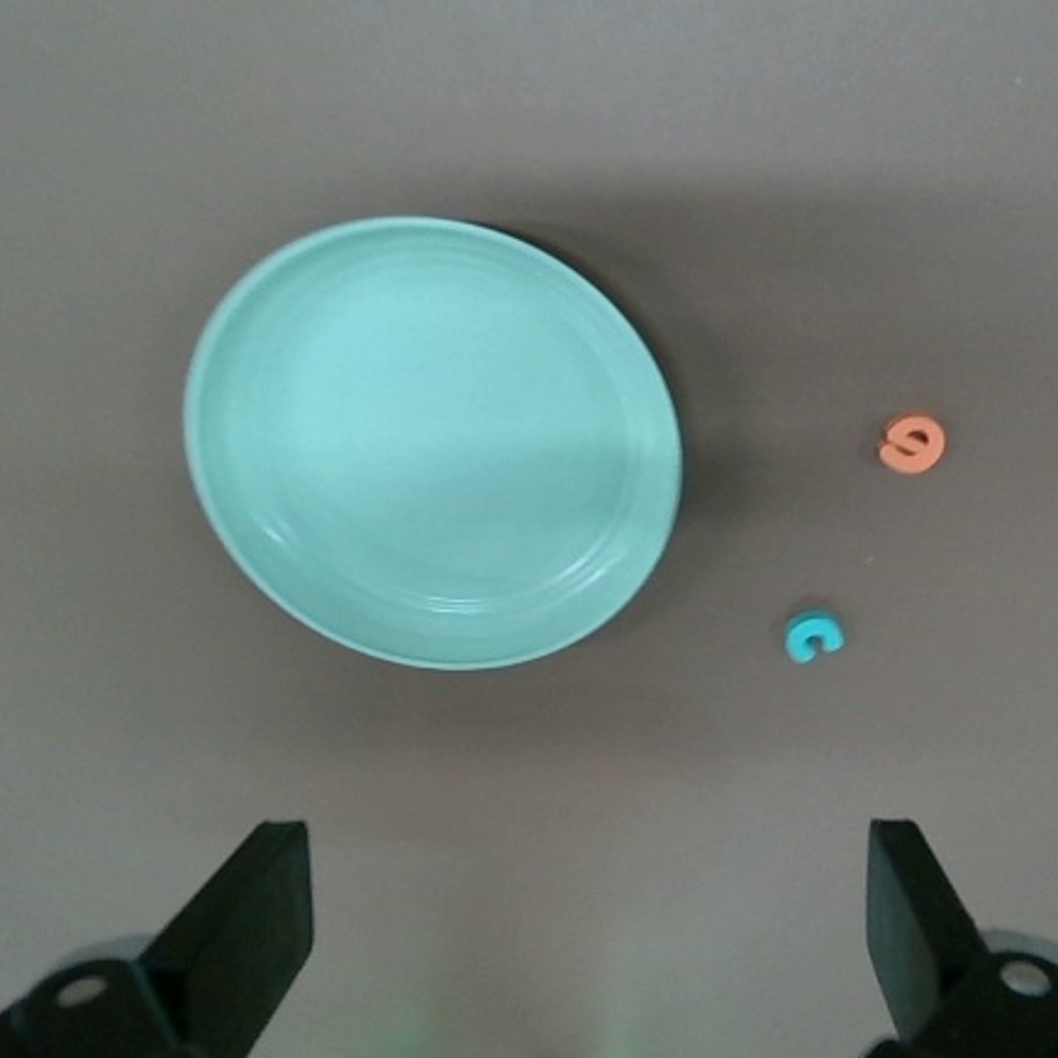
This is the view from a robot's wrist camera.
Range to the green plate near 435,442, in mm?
401
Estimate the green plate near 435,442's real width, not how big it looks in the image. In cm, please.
19.8
